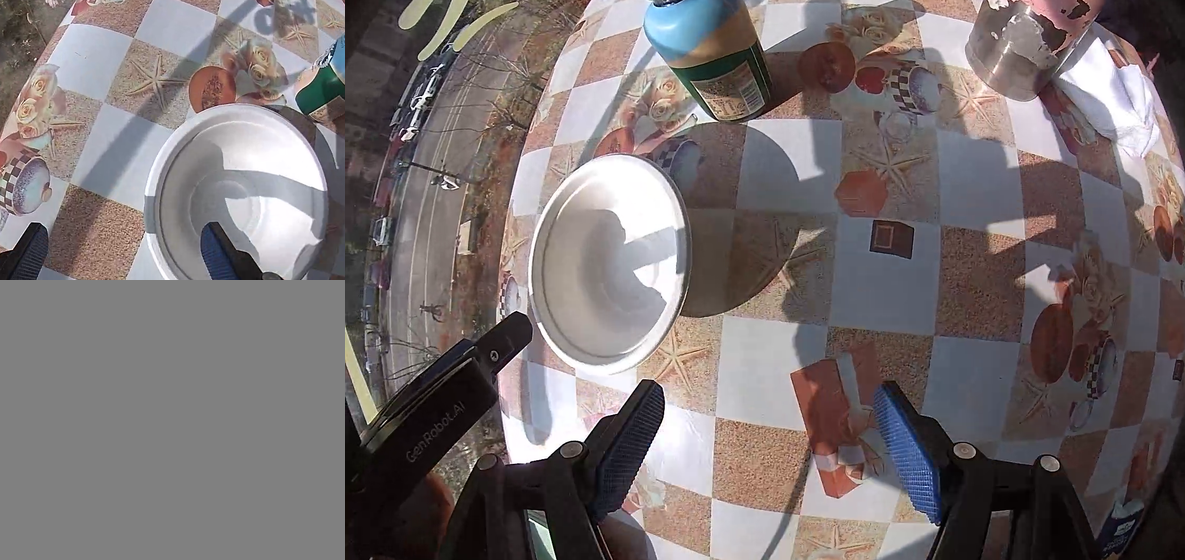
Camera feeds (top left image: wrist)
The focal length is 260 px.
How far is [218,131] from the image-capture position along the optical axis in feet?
0.566

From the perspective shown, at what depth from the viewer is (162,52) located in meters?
0.216

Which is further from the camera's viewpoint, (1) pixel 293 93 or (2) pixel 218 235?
(1) pixel 293 93

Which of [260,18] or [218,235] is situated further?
[260,18]

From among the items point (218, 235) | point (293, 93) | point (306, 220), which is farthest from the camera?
point (293, 93)

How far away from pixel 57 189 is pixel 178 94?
4.73 inches

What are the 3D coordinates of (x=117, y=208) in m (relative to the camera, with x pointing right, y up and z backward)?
(-0.039, -0.049, -0.180)

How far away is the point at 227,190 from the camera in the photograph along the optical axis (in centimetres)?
19.2

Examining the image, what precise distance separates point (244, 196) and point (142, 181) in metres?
0.079

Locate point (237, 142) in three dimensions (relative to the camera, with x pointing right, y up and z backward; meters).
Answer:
(0.046, -0.002, -0.182)

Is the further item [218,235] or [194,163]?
[194,163]

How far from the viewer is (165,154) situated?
0.153m

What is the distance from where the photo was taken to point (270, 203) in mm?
189

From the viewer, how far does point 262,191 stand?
193 mm

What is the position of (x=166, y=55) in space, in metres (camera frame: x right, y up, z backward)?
(-0.003, 0.073, -0.217)

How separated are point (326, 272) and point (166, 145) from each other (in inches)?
8.03

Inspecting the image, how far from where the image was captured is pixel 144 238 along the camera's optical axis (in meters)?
0.178

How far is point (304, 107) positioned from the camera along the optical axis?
0.218 m

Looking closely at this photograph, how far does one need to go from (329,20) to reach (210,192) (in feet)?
0.945

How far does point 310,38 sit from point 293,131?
0.165 metres

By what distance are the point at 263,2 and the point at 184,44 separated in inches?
5.04

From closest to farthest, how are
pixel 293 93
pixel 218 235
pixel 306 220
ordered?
pixel 218 235 → pixel 306 220 → pixel 293 93

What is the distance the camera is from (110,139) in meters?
0.191
